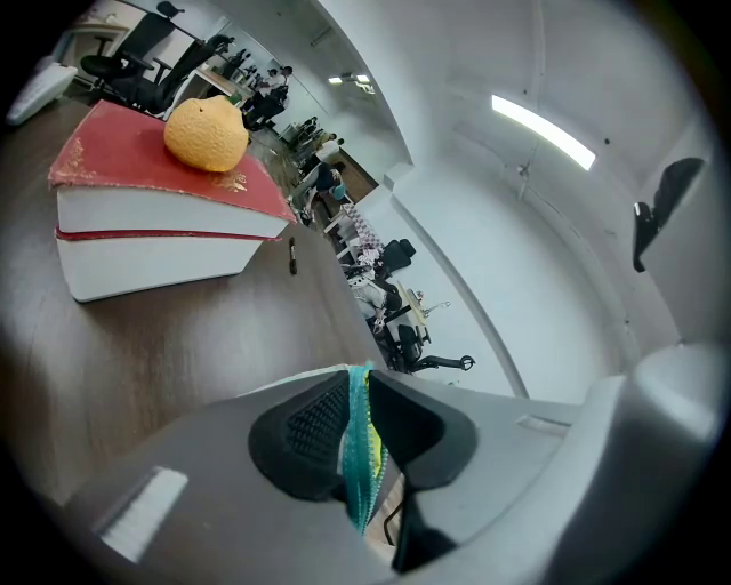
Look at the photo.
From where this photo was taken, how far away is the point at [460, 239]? approx. 2.31 m
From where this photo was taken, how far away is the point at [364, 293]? approx. 1.67 m
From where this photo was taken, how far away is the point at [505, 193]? approx. 2.01 m
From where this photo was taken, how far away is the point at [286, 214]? approx. 0.23 m
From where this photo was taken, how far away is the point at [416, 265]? approx. 2.69 m
